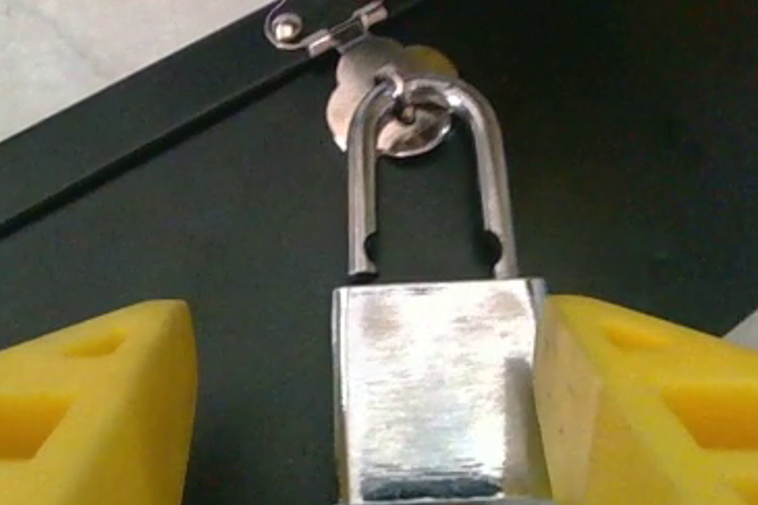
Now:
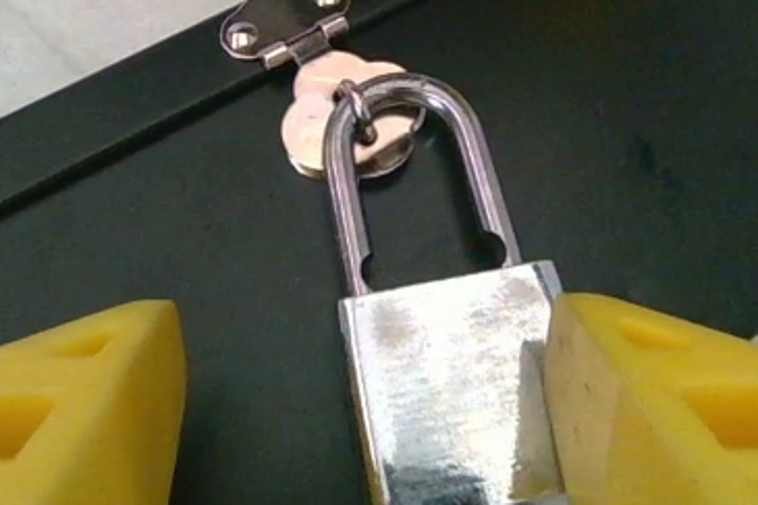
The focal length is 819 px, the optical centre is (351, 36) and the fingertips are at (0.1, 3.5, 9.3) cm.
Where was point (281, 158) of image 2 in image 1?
[325, 141]
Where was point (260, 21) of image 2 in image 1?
[304, 13]
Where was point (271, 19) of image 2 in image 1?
[313, 10]
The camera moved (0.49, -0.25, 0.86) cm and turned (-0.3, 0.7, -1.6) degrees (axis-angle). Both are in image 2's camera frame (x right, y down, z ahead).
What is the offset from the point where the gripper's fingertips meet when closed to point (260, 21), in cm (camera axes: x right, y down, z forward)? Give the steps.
Match in image 1: (304, 13)
Lens distortion: small
Corrected for the turn = (304, 13) rotated by (0.3, -0.7, 1.6) degrees = (295, 7)
Disparity in x = 295 − 260 = 35 px
Pixels from centre = 295 − 351 = -56 px
Depth = (focal length × move right − pixels from centre × move ahead) ÷ disparity = (819 × 0.49 − (-56) × 0.86) ÷ 35 = (401.31 − (-48.16)) ÷ 35 = 449.47 ÷ 35 = 12.8 cm
Right of the camera = (x − centre x) × depth ÷ focal length = (260 − 351) × 12.8 ÷ 819 = -1.4 cm
Down from the camera = (y − centre y) × depth ÷ focal length = (21 − 36) × 12.8 ÷ 819 = -0.2 cm
Offset = (right, down, depth) − fingertips = (-1.4, -0.2, 12.8) − (0.1, 3.5, 9.3) = (-1.5, -3.7, 3.5) cm
Between the fingers? no
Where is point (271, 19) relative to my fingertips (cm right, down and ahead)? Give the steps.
Match in image 1: (313, 10)
Lens distortion: small
Corrected for the turn = (313, 10) rotated by (0.3, -0.7, 1.6) degrees = (304, 4)
Disparity in x = 304 − 271 = 33 px
Pixels from centre = 304 − 351 = -47 px
Depth = (focal length × move right − pixels from centre × move ahead) ÷ disparity = (819 × 0.49 − (-47) × 0.86) ÷ 33 = (401.31 − (-40.42)) ÷ 33 = 441.73 ÷ 33 = 13.4 cm
Right of the camera = (x − centre x) × depth ÷ focal length = (271 − 351) × 13.4 ÷ 819 = -1.3 cm
Down from the camera = (y − centre y) × depth ÷ focal length = (19 − 36) × 13.4 ÷ 819 = -0.3 cm
Offset = (right, down, depth) − fingertips = (-1.3, -0.3, 13.4) − (0.1, 3.5, 9.3) = (-1.4, -3.8, 4.1) cm
Between the fingers? no
